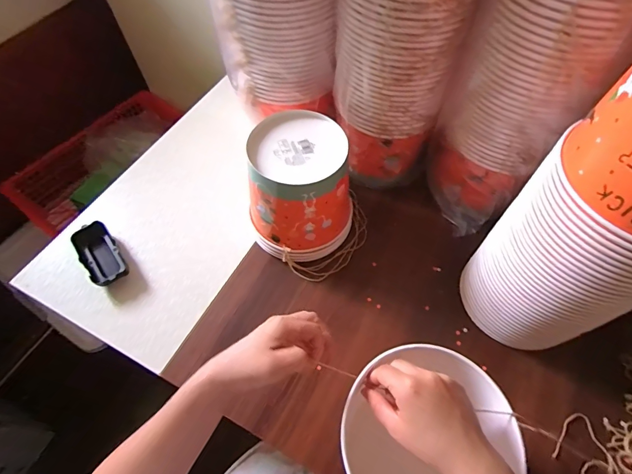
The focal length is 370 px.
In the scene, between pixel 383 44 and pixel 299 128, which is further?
pixel 299 128

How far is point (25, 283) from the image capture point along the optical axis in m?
0.565

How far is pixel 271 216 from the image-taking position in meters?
0.510

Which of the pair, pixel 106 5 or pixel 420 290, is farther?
pixel 106 5

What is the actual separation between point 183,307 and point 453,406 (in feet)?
1.264

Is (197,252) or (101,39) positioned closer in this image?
(197,252)

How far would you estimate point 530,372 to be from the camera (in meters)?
0.496

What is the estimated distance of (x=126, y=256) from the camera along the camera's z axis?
58.1 cm

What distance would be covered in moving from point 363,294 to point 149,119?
90.6 centimetres

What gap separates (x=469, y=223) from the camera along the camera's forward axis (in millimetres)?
615

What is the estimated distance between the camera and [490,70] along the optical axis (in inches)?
16.09

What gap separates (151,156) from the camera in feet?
2.320

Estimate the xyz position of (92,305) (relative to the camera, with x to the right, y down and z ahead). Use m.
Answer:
(-0.320, 0.099, 0.543)

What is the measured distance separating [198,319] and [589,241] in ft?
1.560

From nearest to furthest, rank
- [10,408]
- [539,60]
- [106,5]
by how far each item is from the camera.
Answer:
[539,60], [106,5], [10,408]

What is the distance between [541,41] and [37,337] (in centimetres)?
145.1

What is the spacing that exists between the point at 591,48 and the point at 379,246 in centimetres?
35.0

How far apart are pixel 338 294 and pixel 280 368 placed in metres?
0.228

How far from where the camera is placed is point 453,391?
12.72 inches

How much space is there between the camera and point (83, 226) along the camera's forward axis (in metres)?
0.599

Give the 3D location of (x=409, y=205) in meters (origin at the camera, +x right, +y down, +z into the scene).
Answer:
(0.155, -0.053, 0.621)

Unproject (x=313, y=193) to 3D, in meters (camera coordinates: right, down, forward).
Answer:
(-0.003, -0.055, 0.473)

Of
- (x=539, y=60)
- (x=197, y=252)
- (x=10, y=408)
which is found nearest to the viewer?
(x=539, y=60)
